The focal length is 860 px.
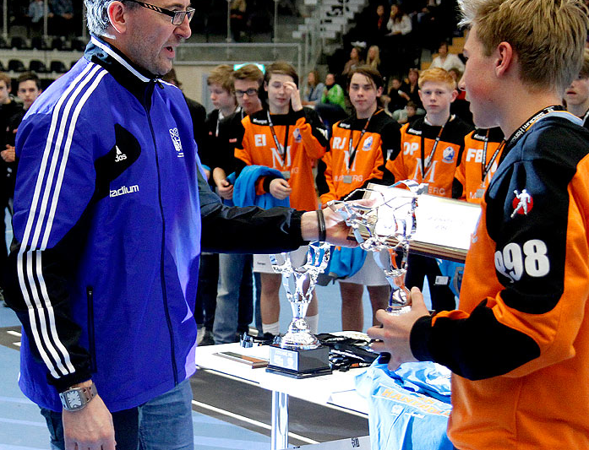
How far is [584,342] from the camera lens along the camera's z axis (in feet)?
4.81

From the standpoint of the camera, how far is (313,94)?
45.0ft

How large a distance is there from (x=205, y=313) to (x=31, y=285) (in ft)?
13.8

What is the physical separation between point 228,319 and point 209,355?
233 cm

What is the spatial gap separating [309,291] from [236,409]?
1460 mm

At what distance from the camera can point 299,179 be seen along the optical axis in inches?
226

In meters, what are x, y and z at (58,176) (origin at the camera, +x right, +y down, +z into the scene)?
(-0.48, -0.10, 1.76)

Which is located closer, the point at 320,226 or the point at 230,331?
the point at 320,226

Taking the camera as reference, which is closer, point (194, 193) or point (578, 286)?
point (578, 286)

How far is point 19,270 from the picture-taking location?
1738 millimetres

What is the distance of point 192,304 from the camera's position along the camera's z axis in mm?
2165

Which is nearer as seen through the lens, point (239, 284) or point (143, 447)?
point (143, 447)

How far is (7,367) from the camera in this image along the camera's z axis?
5251mm

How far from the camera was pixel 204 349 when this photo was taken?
3323 millimetres

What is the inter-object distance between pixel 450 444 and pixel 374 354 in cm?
75

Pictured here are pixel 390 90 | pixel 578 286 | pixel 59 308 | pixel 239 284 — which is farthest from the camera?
pixel 390 90

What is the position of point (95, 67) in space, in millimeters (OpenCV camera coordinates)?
(-448, -355, 1929)

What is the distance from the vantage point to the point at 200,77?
1530 centimetres

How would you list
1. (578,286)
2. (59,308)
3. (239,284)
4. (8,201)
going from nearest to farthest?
1. (578,286)
2. (59,308)
3. (239,284)
4. (8,201)

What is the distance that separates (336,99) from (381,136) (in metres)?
7.53

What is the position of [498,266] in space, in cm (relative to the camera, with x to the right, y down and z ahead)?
(34, 7, 145)

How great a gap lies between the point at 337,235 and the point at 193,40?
13692 mm

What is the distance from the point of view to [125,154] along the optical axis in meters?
1.86
